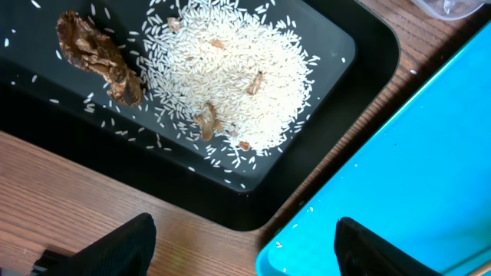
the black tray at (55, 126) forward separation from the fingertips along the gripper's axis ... 10.5 cm.
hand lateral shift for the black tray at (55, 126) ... Left: 14.7 cm.
